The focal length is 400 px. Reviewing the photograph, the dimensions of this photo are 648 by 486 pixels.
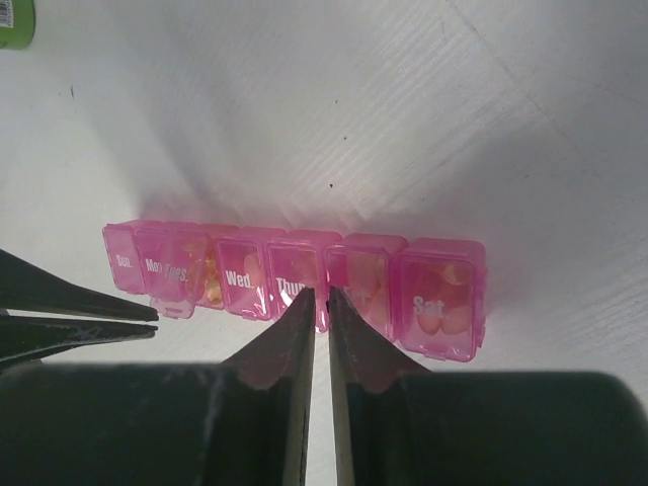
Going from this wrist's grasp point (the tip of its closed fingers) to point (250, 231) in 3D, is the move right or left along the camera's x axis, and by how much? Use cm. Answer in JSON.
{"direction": "left", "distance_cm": 3.2}

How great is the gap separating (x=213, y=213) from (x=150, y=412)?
0.621 feet

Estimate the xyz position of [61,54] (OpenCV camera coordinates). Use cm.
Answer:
(-15.2, -11.2, 22.8)

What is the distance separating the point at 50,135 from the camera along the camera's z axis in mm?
258

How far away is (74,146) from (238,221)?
0.13 metres

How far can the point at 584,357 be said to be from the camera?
0.15 m

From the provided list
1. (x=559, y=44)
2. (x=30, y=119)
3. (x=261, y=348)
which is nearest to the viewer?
(x=261, y=348)

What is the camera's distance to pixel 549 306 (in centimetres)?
14.7

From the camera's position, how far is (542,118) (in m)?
0.13

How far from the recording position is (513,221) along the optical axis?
143 millimetres

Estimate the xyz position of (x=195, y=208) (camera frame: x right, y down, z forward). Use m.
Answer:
(-0.069, -0.020, 0.216)

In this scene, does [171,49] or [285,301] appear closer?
[285,301]

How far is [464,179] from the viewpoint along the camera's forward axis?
0.481 feet

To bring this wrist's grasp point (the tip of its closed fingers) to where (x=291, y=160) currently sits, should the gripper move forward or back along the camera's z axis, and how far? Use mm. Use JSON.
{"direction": "forward", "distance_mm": 30}

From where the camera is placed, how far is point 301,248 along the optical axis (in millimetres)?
157

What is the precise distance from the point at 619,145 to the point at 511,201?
0.04m

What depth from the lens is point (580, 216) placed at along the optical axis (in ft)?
0.44

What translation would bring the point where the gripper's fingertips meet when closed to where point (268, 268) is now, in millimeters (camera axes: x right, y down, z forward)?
(-21, -8, 16)

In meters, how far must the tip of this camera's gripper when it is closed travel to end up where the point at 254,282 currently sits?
0.04

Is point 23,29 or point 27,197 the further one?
point 27,197

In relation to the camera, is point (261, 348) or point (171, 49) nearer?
point (261, 348)

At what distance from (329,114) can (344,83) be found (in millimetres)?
14

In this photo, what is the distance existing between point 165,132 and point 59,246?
0.515ft

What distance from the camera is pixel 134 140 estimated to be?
0.728ft

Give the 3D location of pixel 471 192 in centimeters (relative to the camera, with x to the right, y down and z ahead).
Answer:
(5.7, -2.0, 14.7)

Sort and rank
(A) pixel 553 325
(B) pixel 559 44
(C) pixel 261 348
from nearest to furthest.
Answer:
(C) pixel 261 348, (B) pixel 559 44, (A) pixel 553 325

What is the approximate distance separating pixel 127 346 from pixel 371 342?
0.27m
